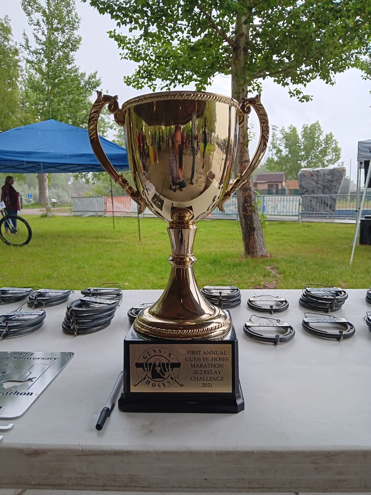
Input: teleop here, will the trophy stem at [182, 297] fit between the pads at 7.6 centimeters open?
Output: No
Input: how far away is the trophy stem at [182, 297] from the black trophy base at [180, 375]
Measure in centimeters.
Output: 12.0 centimeters
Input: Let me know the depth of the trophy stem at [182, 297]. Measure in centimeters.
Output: 70.3 centimeters
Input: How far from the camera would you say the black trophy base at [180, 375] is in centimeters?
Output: 63.1 centimeters
